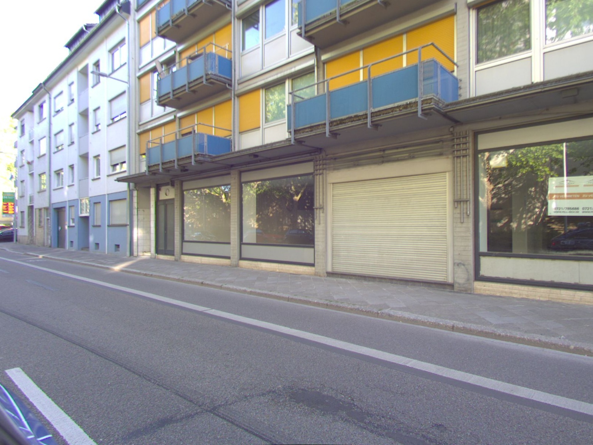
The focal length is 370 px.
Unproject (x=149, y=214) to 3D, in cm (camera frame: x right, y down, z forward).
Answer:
(-747, -41, 1914)

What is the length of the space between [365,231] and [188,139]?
275 inches

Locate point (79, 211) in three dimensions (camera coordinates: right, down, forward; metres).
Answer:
(-14.40, -0.70, 25.10)

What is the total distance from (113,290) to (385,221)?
7.21 m

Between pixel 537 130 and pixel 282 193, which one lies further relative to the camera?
pixel 282 193

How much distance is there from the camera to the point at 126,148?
19525mm

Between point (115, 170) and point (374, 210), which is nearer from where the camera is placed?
point (374, 210)

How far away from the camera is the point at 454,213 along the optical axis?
801 cm

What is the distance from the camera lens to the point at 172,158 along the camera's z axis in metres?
13.6

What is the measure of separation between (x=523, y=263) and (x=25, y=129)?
42427 mm

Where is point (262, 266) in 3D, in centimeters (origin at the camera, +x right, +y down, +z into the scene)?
(-113, 142, 1232)

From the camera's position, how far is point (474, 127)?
7.68 metres

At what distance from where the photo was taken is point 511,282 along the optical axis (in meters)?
7.23

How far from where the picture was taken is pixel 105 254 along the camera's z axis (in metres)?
21.5

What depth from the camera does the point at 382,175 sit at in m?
9.24

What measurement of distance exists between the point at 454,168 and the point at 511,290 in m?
2.72

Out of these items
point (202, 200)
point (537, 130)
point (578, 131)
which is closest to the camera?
point (578, 131)

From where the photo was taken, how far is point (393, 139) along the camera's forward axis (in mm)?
8912

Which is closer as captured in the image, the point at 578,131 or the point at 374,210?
the point at 578,131

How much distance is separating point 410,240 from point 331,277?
259 cm

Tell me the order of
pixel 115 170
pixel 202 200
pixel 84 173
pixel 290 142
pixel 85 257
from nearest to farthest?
pixel 290 142 → pixel 202 200 → pixel 85 257 → pixel 115 170 → pixel 84 173

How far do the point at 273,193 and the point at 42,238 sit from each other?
22914 mm

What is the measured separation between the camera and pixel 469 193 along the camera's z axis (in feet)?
25.3
